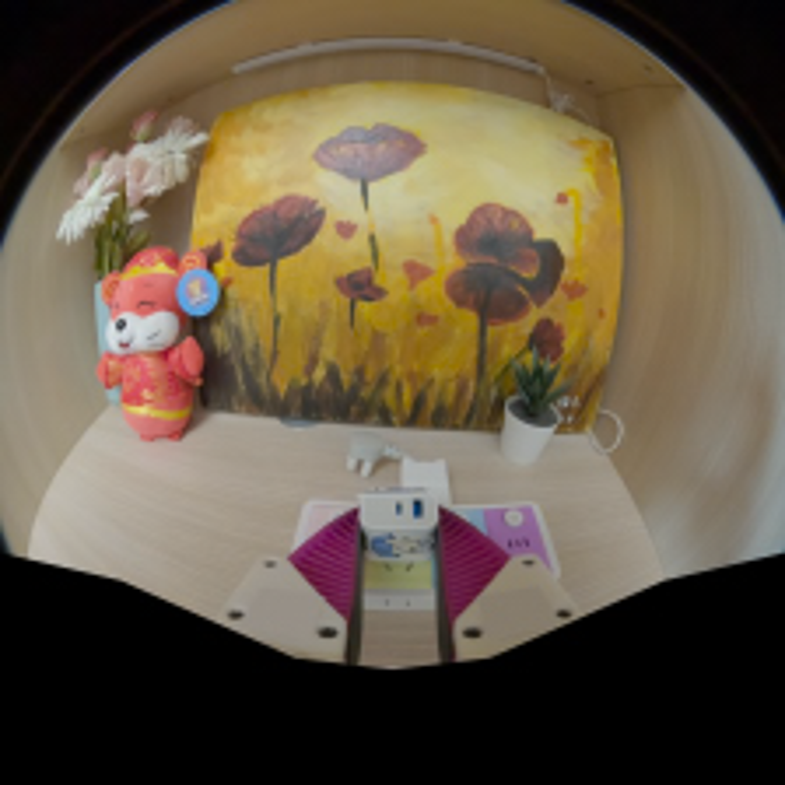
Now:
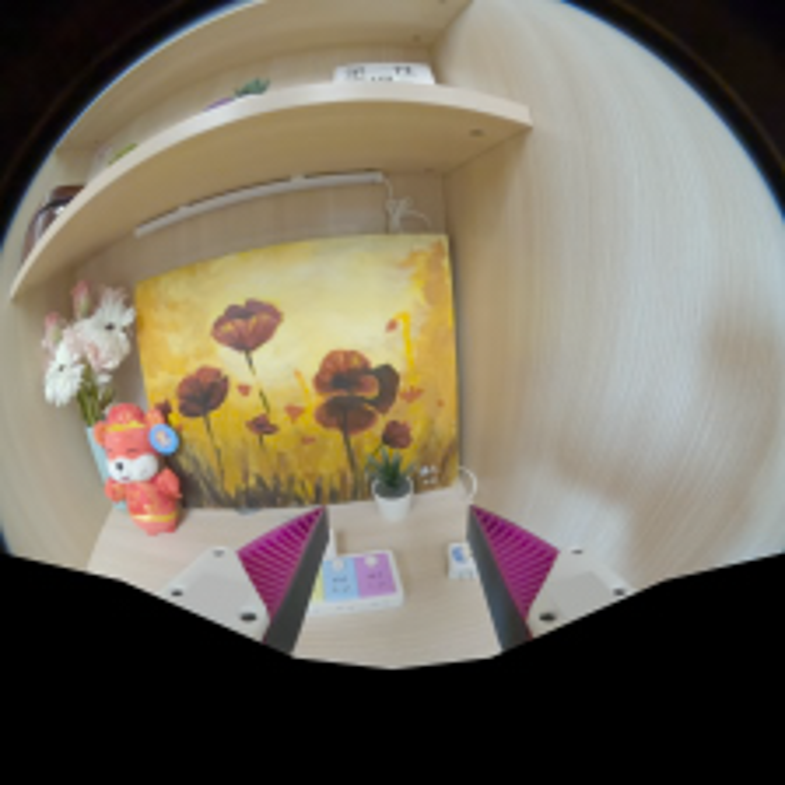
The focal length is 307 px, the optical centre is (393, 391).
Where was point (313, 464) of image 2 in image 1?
[423, 359]
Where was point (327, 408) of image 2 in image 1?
[466, 277]
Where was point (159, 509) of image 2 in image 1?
[164, 400]
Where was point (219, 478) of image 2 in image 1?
[267, 363]
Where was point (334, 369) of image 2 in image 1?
[487, 226]
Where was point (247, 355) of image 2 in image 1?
[362, 185]
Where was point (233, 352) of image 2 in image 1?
[341, 178]
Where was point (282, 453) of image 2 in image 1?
[380, 335]
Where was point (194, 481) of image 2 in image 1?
[228, 366]
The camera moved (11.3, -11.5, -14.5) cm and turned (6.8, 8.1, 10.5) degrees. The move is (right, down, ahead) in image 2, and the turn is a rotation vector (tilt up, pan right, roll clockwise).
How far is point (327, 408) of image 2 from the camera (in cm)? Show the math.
Same point in image 1: (466, 277)
Lens distortion: too large to triangulate
Depth ~ 46.0 cm
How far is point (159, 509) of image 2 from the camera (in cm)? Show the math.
Same point in image 1: (164, 400)
Lens distortion: too large to triangulate
Depth ~ 38.9 cm
